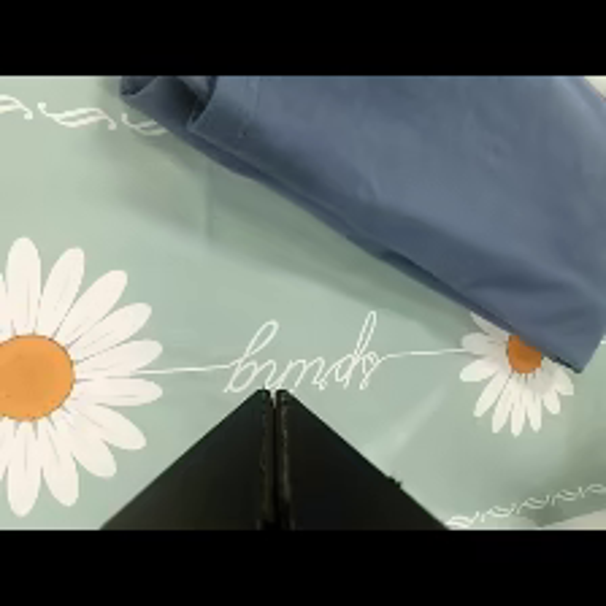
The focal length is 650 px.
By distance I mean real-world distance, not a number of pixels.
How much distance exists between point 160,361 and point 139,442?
0.041 meters

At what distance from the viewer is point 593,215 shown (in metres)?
0.452

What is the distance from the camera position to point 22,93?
271mm

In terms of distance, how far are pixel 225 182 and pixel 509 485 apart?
0.944 ft

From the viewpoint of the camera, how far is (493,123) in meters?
0.398

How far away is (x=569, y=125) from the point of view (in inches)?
16.90

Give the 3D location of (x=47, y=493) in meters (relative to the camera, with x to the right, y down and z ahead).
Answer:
(-0.107, 0.082, 0.295)

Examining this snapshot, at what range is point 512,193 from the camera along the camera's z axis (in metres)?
0.414

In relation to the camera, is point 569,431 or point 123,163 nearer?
point 123,163

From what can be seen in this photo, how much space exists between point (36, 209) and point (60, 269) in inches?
1.08

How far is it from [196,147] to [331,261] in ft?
0.314

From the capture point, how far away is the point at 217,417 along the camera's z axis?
33.2cm

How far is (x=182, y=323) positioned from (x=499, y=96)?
241 millimetres

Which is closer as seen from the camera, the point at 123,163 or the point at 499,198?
the point at 123,163

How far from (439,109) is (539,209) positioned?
10.5 centimetres

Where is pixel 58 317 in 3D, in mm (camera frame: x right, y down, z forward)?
(-99, 2, 288)

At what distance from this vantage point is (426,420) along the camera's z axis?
401mm

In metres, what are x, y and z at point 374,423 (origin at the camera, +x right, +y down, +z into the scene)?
(0.054, 0.065, 0.383)

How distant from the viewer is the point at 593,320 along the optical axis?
1.510 ft

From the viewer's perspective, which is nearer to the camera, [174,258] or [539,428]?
[174,258]

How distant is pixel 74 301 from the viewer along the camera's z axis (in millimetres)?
291
